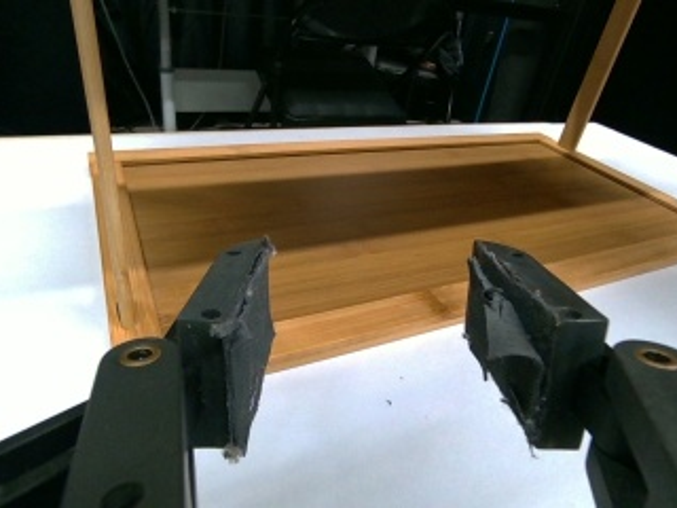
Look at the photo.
- How far off is point 293,119 from whoever took this picture? Measure in cm.
= 126.9
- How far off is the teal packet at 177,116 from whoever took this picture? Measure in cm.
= Can't see any teal packet.
- camera to point 629,142 distance pls
Measure in cm.
= 58.0
